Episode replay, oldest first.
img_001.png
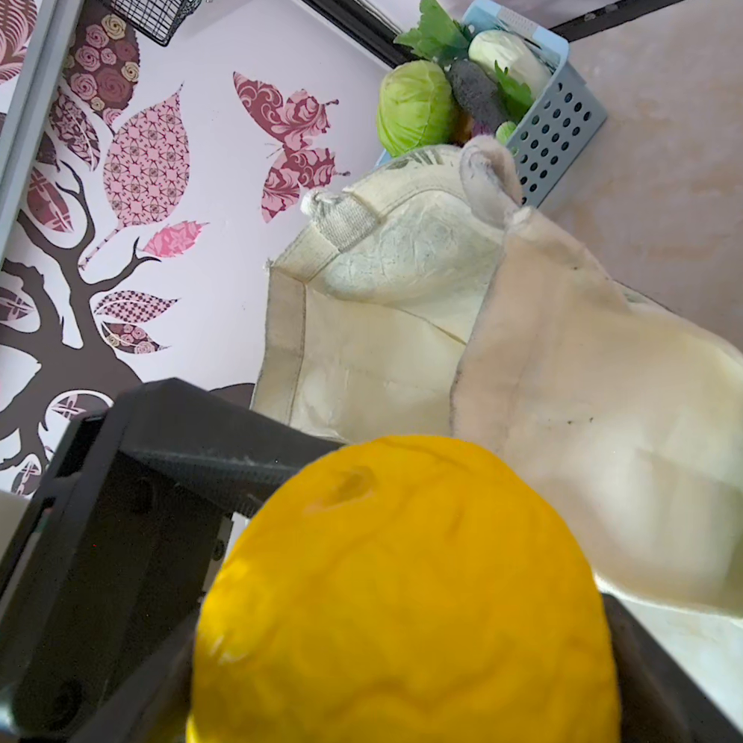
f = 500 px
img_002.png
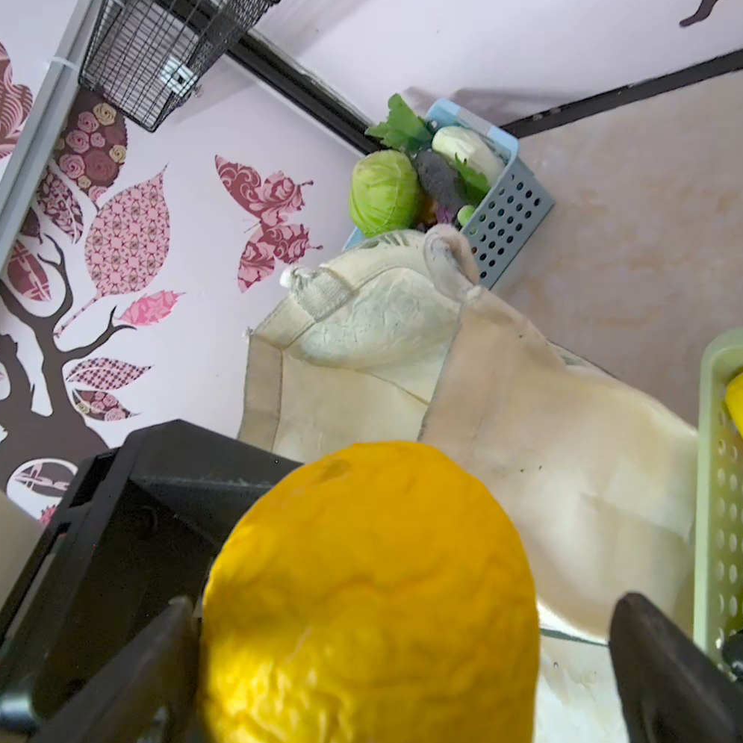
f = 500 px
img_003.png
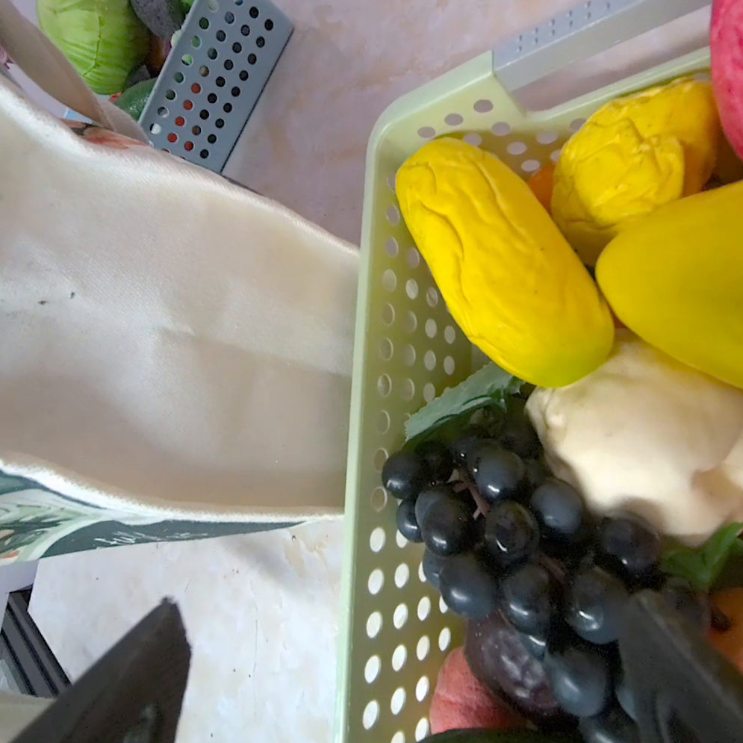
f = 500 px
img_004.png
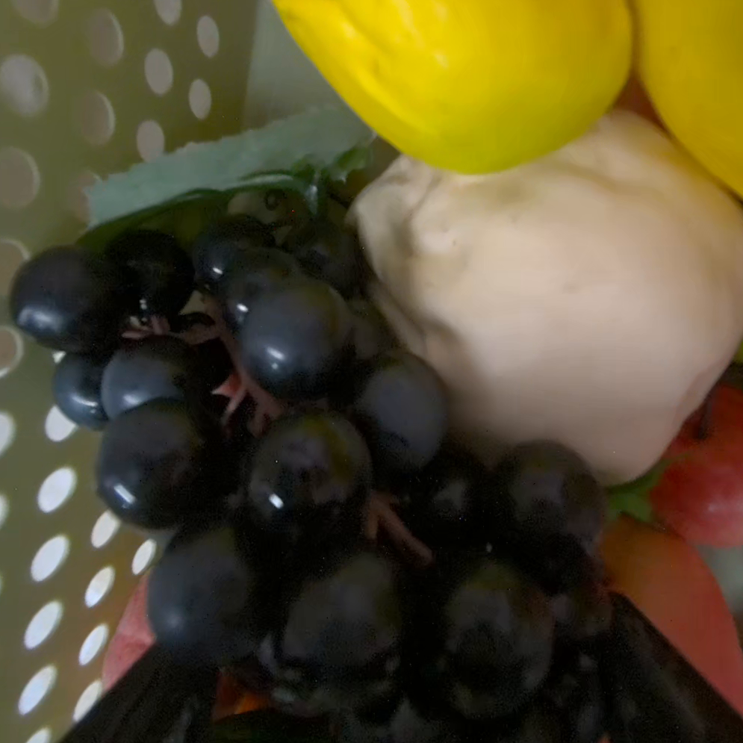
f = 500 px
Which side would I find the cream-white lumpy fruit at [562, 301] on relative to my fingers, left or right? Right.
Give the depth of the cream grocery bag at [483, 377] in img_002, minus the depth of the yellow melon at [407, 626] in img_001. 14.4 cm.
